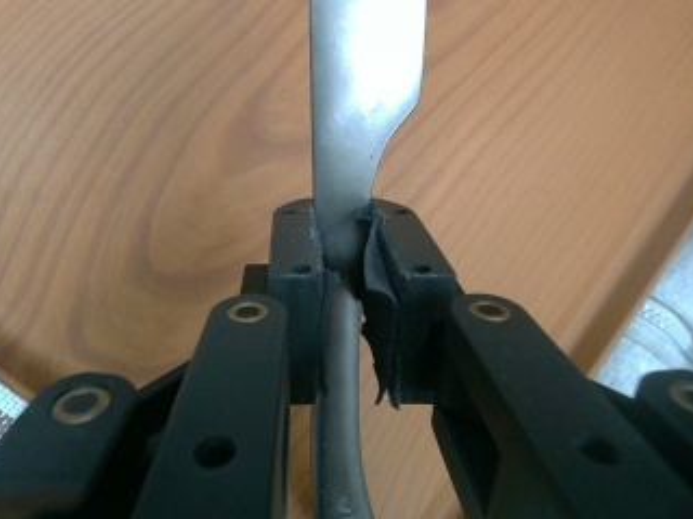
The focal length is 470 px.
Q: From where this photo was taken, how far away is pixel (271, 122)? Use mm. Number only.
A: 156
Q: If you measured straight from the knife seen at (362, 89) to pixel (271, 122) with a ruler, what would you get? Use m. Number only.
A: 0.07
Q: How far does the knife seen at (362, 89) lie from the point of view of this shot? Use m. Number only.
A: 0.10
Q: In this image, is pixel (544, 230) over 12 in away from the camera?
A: no
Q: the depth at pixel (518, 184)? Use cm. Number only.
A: 18
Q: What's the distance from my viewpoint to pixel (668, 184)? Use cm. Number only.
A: 21
